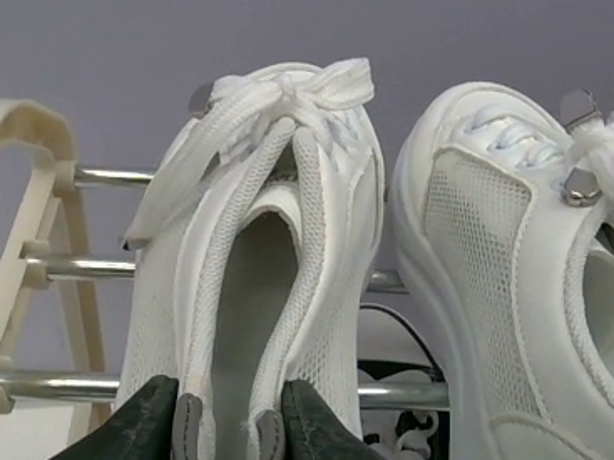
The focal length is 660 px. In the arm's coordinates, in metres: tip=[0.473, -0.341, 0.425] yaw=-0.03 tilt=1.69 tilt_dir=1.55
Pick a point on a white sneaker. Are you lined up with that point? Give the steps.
White sneaker: pixel (608, 333)
Where the gripper would land if it went straight down: (231, 390)
Offset right in the image ≈ 0.102 m
Offset up in the image ≈ 0.027 m
Image right, in the arm's axes = (cos(yaw), sin(yaw)) = (cos(-0.03), sin(-0.03)) = (1.000, -0.030)
Image up, in the arm's axes = (-sin(yaw), cos(yaw)) = (0.030, 1.000)
Move = offset right × image right + offset up × image up = 0.102 × (1.000, -0.030) + 0.027 × (0.030, 1.000) = (0.103, 0.024) m
New position = tip + move = (0.473, -0.341) + (0.103, 0.024) = (0.576, -0.317) m
Length of the move = √(0.103² + 0.024²) = 0.106 m
Lined up (within 0.02 m)? 0.106 ≥ 0.02, so no
